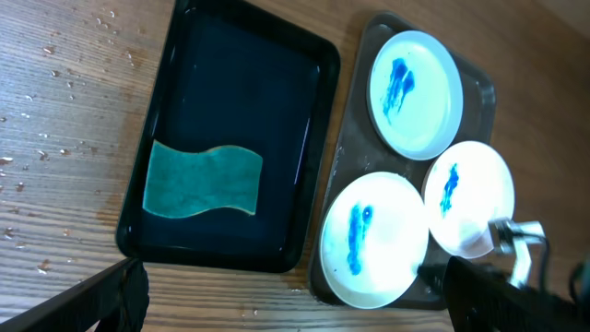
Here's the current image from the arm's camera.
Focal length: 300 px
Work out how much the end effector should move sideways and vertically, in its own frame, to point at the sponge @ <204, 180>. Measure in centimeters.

Left: 9.0 centimeters, down: 7.0 centimeters

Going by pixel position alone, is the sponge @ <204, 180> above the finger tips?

Yes

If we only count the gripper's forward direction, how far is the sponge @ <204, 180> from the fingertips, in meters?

0.190 meters

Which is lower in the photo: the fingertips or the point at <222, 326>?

The point at <222, 326>

